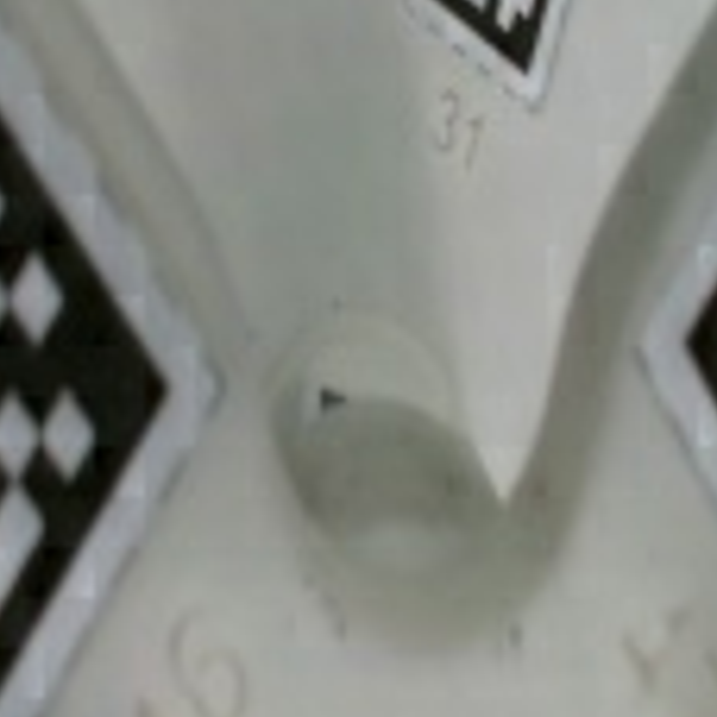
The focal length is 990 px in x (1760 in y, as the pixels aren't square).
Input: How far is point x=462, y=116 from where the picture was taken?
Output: approximately 181 millimetres
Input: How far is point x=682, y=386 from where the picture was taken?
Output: approximately 65 millimetres
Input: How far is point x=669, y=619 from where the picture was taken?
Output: approximately 68 millimetres
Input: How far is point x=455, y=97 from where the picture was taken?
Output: approximately 180 millimetres
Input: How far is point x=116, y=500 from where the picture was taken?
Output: approximately 64 millimetres
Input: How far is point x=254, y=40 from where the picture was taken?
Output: approximately 178 millimetres
